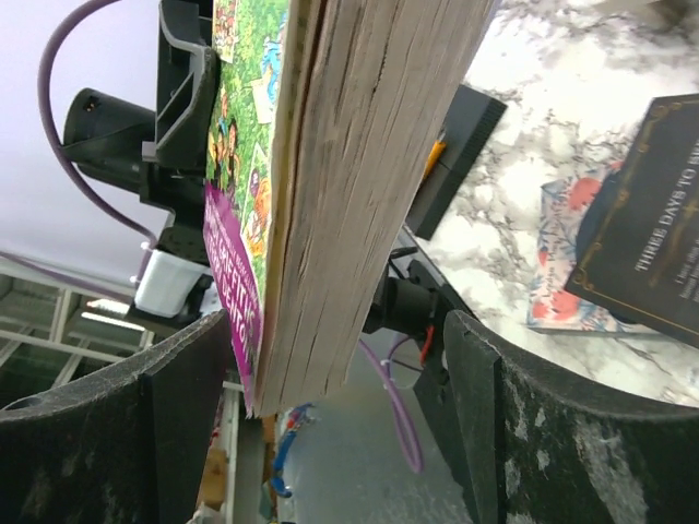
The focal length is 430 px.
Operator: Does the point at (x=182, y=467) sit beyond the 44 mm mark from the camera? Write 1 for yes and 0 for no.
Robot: 1
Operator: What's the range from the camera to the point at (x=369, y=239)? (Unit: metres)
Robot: 0.122 m.
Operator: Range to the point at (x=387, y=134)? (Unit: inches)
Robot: 4.1 in.
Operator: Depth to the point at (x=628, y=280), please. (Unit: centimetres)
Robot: 27.0 cm.
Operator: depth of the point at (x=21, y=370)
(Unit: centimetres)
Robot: 238.3 cm.
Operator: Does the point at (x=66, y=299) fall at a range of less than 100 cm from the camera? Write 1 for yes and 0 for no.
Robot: 0
